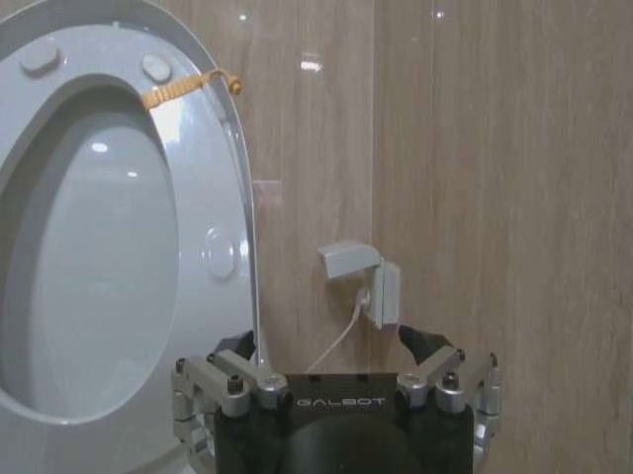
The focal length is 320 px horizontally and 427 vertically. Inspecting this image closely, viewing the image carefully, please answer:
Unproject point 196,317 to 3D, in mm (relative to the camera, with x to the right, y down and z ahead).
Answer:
(-131, 59, 343)

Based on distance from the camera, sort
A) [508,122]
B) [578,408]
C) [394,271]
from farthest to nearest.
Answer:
[394,271] > [508,122] > [578,408]

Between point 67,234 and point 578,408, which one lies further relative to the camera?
point 67,234

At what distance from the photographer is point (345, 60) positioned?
758 mm

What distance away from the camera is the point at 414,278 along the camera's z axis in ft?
1.971

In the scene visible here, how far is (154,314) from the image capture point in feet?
1.332

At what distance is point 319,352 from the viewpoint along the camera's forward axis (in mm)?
727

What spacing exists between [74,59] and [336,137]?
1.607ft

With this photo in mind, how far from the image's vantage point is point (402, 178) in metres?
0.664

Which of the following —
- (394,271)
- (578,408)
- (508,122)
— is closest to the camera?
(578,408)

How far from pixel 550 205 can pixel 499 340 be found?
13.7 centimetres

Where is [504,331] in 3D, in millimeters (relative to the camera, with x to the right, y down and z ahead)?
(225, 80, 390)

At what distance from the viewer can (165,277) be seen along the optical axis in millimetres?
413

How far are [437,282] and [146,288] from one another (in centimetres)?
43.3

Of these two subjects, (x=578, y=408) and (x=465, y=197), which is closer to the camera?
(x=578, y=408)

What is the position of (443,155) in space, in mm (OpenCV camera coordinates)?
(202, -108, 523)

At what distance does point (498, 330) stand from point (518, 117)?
0.640 feet

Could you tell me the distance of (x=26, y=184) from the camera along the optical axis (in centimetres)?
38.7

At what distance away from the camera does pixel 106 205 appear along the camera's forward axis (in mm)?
415

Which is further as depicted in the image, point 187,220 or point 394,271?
point 394,271

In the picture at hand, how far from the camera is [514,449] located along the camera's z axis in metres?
0.372

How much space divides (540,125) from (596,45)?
6.9 cm

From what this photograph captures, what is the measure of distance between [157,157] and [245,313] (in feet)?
0.706
